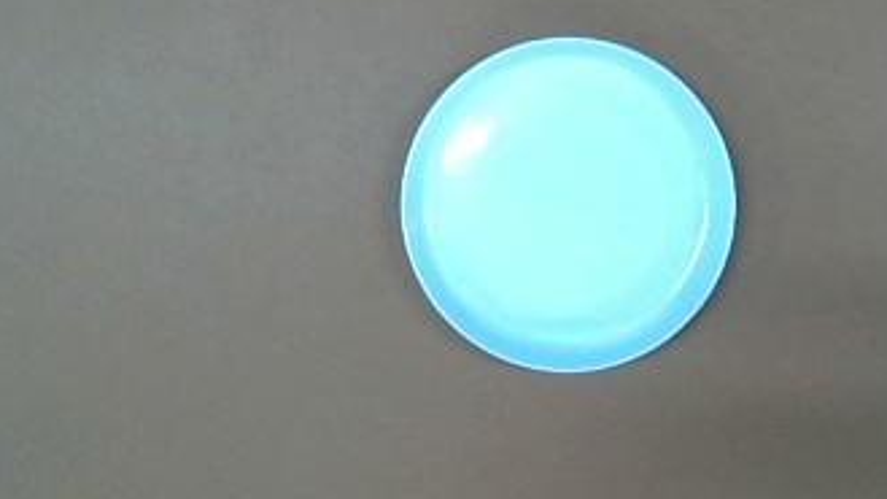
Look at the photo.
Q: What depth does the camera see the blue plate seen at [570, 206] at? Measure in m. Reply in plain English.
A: 0.595 metres, roughly.
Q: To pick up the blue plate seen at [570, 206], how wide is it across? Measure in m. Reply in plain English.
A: Close to 0.189 metres.
